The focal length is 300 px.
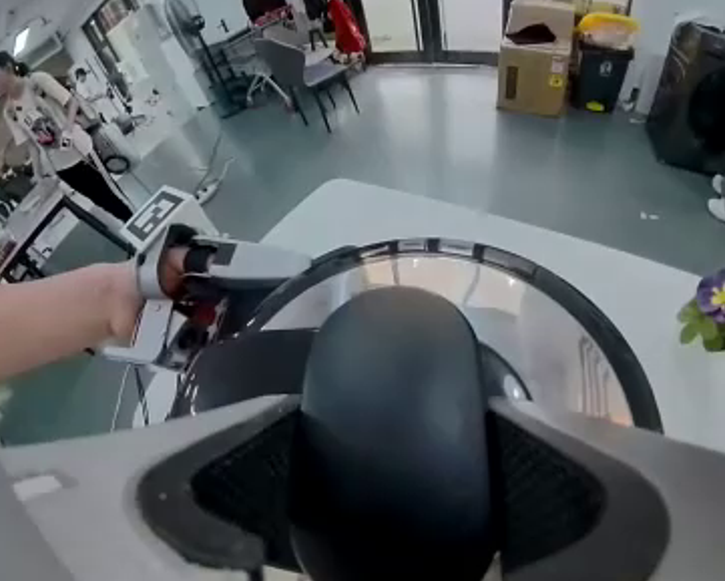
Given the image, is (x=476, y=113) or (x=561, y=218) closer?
(x=561, y=218)

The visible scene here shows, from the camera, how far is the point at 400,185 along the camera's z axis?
175.6 centimetres

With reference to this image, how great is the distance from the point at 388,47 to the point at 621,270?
3366 mm

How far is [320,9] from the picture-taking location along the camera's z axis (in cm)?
209.7

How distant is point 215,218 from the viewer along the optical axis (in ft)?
6.826

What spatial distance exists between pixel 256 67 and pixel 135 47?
2591 millimetres

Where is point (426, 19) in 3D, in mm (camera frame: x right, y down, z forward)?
(572, -2563, 2184)

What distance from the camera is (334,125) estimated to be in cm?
231.2

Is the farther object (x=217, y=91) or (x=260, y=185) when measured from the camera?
(x=217, y=91)

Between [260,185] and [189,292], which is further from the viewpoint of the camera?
[260,185]

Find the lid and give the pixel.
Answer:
[627, 362]

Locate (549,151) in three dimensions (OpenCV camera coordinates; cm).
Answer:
(118.2, -86.3, 159.3)

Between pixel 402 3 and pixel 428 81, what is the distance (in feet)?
2.841

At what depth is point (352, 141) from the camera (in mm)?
2124

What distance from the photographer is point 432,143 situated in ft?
6.184

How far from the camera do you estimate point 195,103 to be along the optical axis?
3714 mm

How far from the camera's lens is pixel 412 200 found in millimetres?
567

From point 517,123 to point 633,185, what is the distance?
0.907m
